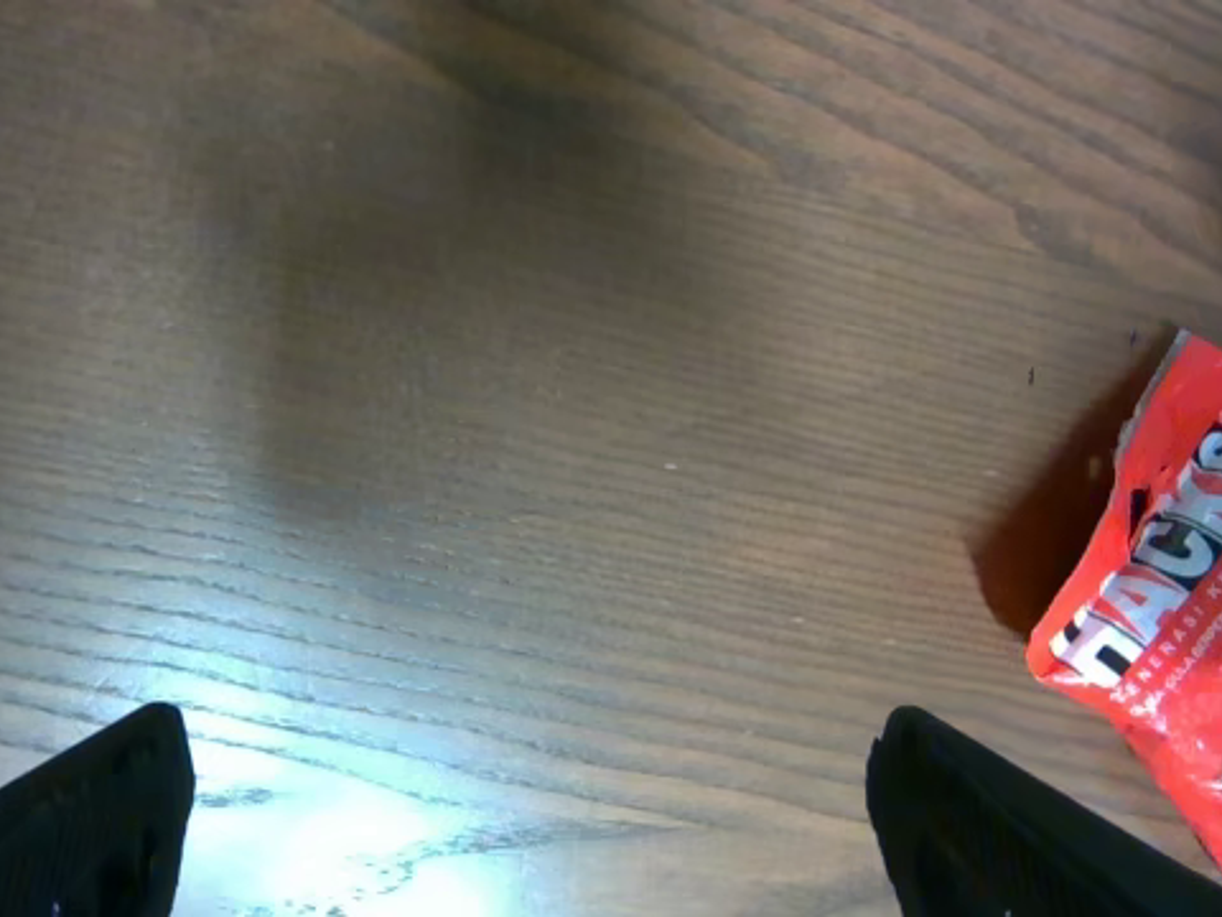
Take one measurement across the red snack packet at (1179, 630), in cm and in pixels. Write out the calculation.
Real span ≈ 13.9 cm
Endpoints: (1179, 337), (1179, 808)
Span in pixels = 808 − 337 = 471 px
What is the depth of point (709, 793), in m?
0.23
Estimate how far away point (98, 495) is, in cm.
19.5
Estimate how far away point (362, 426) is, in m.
0.21
